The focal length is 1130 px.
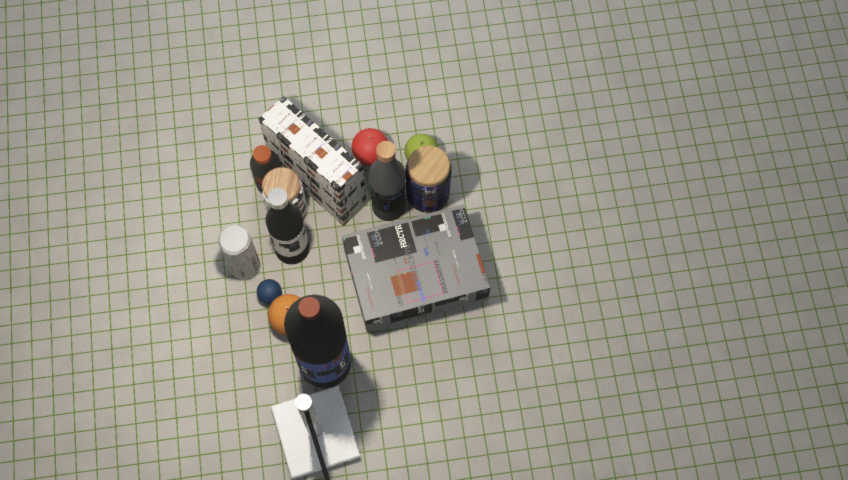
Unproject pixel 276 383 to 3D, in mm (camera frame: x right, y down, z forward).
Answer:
(-245, 239, 1888)

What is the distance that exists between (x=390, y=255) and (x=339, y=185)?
0.505 ft

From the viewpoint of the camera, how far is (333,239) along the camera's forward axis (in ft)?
6.495

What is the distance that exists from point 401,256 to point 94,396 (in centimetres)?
55.8

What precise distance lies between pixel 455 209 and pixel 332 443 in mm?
442

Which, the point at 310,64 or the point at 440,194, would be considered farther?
the point at 310,64

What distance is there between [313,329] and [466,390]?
1.180 feet

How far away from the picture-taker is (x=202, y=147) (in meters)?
2.040

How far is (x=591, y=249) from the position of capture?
6.487ft

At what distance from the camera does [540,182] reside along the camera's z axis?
2022 mm

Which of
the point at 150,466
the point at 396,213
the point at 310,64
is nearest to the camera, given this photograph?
the point at 150,466

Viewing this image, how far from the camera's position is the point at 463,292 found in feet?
6.164

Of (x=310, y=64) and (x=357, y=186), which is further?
(x=310, y=64)

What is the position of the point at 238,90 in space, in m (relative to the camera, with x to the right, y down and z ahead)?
(-0.340, -0.274, 2.081)

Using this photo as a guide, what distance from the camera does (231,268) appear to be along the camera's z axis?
1.906m

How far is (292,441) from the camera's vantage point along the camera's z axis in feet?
6.033

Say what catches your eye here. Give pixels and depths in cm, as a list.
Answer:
- can (239, 251): 182.9 cm
- jar (428, 179): 188.5 cm

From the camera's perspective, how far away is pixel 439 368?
190.0cm
